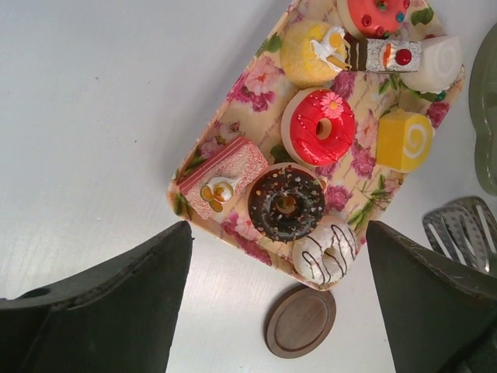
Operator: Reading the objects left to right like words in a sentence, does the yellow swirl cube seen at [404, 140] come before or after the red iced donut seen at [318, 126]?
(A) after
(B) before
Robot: (A)
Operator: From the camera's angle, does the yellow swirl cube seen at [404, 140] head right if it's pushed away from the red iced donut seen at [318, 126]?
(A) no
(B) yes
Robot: (B)
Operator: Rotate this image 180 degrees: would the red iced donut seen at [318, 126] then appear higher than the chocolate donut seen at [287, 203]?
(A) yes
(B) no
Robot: (B)
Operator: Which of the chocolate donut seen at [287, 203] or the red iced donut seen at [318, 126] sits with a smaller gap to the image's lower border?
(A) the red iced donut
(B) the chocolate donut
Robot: (B)
